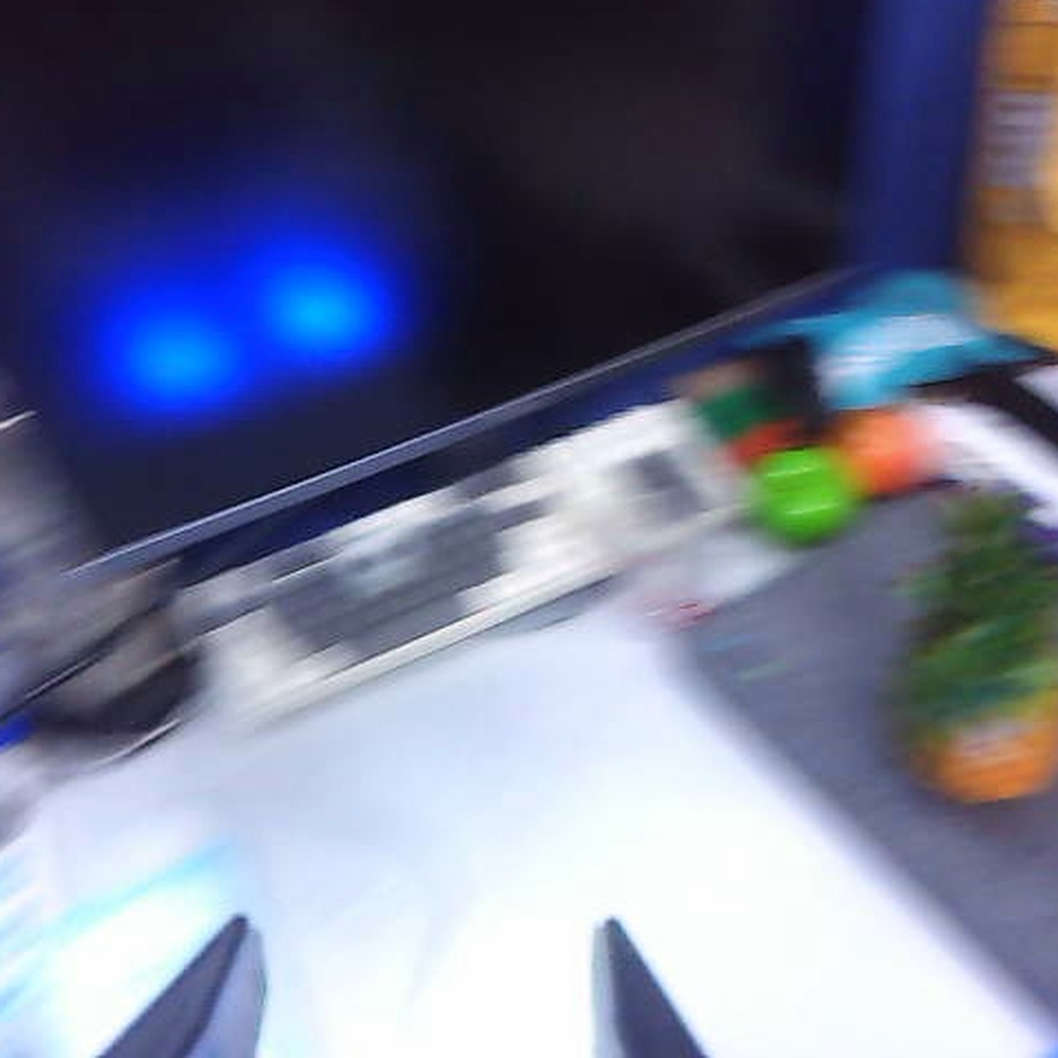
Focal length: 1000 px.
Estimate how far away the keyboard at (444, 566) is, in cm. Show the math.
Physical span ~ 44.2 cm
Edge pixels: (209, 661), (717, 458)
Span in the image = sqrt((717 - 209)**2 + (661 - 458)**2) = 547 px
Depth = focal length * physical span / span in the image = 1000 * 44.2 / 547 = 80.8 cm
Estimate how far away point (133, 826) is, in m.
0.694
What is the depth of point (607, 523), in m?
0.814
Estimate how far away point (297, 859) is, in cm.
66.3
